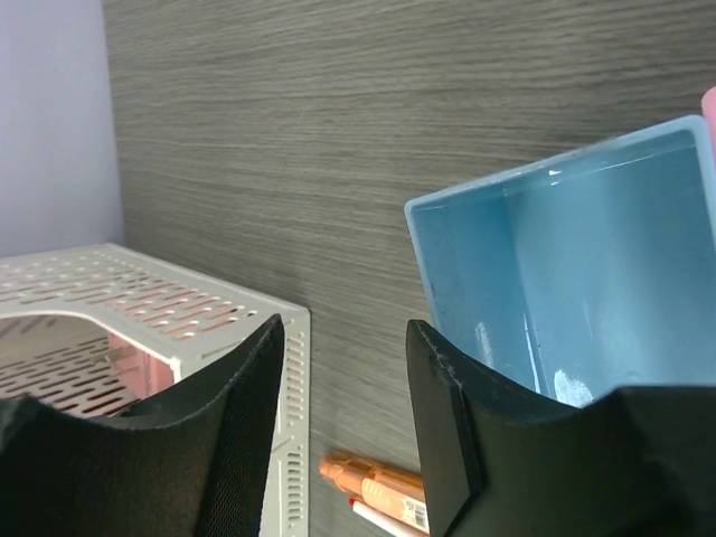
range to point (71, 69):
35.0cm
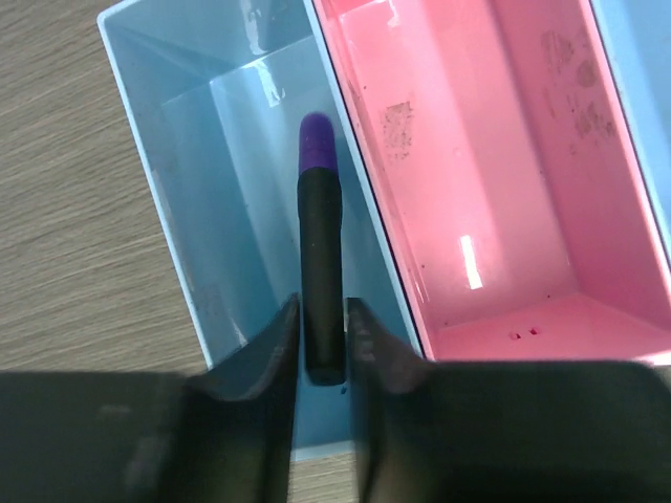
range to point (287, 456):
9.7cm
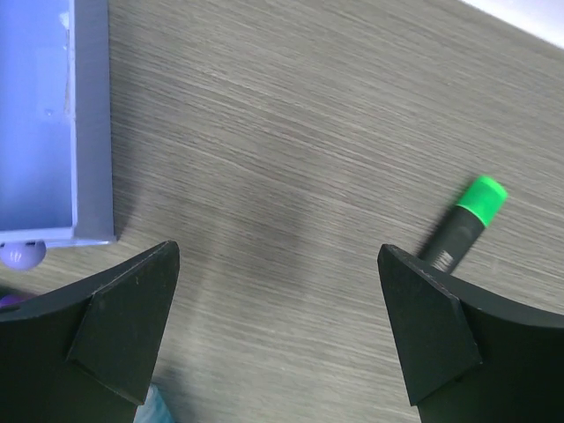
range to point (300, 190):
24.1cm
